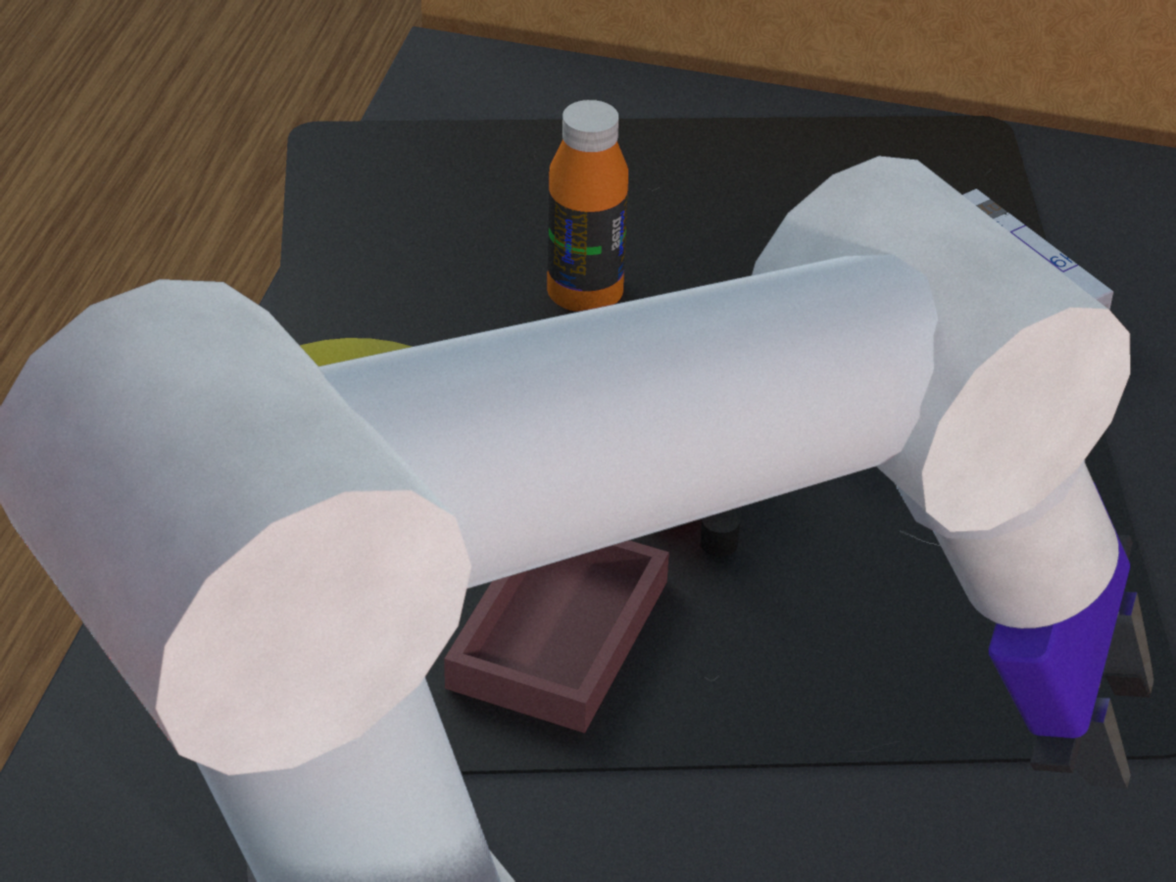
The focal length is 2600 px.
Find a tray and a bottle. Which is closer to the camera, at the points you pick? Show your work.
Tray: pixel (558, 633), depth ≈ 126.6 cm
Bottle: pixel (587, 210), depth ≈ 141.0 cm
Compare the depths: 126.6 < 141.0
Answer: tray
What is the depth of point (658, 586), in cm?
128.3
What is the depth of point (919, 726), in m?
1.23
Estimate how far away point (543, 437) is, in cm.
73.7
